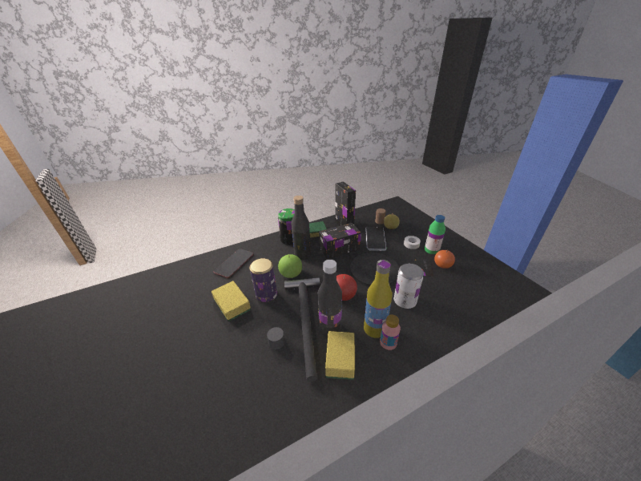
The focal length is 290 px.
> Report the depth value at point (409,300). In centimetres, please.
82.9
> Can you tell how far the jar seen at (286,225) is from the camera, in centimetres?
105.7
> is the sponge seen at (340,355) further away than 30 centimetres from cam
yes
